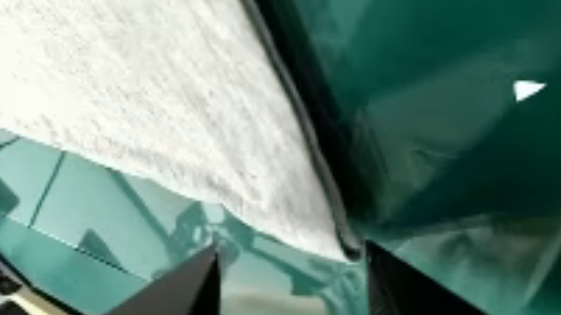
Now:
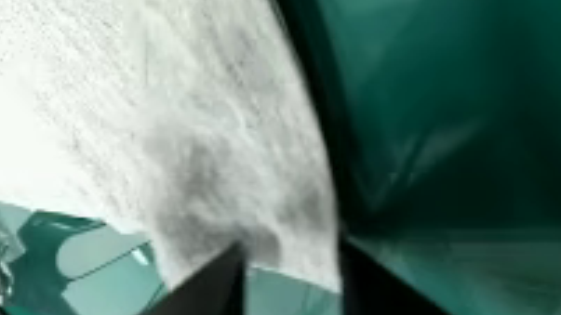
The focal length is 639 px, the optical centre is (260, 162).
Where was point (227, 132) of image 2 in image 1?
moved
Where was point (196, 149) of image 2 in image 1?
moved
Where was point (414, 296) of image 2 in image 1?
on the gripper
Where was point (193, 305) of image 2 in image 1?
on the gripper
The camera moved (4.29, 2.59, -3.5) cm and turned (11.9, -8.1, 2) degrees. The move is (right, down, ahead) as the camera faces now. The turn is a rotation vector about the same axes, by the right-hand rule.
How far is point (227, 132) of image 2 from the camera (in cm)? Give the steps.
Same point in image 1: it moved, so can't triangulate
Estimated depth ≈ 18.4 cm
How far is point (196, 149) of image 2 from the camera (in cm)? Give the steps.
Same point in image 1: it moved, so can't triangulate
Estimated depth ≈ 19.7 cm
